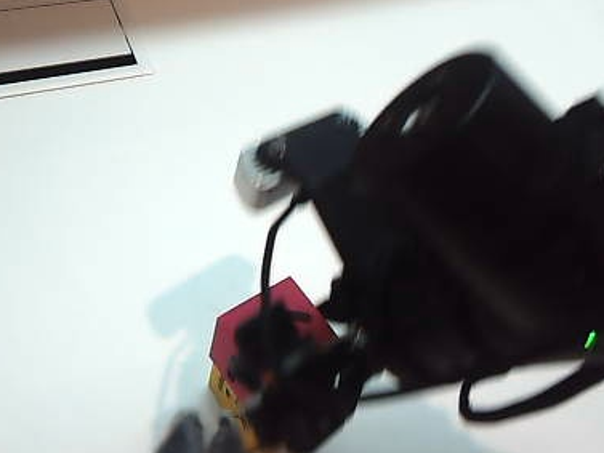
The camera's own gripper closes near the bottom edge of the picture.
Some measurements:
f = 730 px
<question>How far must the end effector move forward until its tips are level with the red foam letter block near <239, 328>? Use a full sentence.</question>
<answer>Looking down the gripper's axis, the fingertips are behind the red foam letter block near <239, 328> by 8.7 in.</answer>
